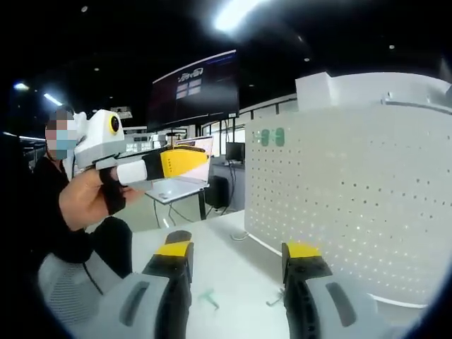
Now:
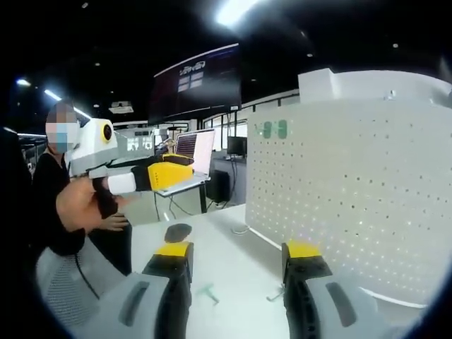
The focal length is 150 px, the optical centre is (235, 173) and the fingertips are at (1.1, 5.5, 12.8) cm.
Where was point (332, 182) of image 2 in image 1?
[330, 189]
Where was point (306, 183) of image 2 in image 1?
[303, 190]
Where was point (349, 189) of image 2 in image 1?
[346, 195]
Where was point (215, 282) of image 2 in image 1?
[215, 287]
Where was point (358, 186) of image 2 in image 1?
[355, 192]
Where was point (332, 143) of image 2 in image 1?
[329, 150]
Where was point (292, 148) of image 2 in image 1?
[289, 156]
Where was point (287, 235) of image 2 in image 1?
[286, 241]
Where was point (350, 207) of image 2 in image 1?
[347, 212]
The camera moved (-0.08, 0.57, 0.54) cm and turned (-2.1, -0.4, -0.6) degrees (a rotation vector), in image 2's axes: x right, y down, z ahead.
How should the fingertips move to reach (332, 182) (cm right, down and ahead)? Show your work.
Match in image 1: (330, 189)
Lens distortion: too large to triangulate
Depth by eye ≈ 23.8 cm
Right of the camera ≈ 18.4 cm
Down from the camera ≈ 1.7 cm
From the fingertips = (right, down, depth) − fingertips = (18.4, 1.7, 23.8) − (1.1, 5.5, 12.8) = (17.3, -3.8, 11.0) cm
Between the fingers? no
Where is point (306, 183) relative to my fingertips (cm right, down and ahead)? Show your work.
Match in image 1: (303, 190)
Lens distortion: small
Without the rotation = (303, 190) rotated by (2.1, 0.4, 0.6) degrees = (304, 185)
Shift in x = 304 − 306 = -2 px, too small to triangulate
Depth by eye ≈ 29.1 cm
Right of the camera ≈ 15.0 cm
Down from the camera ≈ 2.2 cm
From the fingertips = (right, down, depth) − fingertips = (15.0, 2.2, 29.1) − (1.1, 5.5, 12.8) = (13.9, -3.3, 16.3) cm
Between the fingers? no
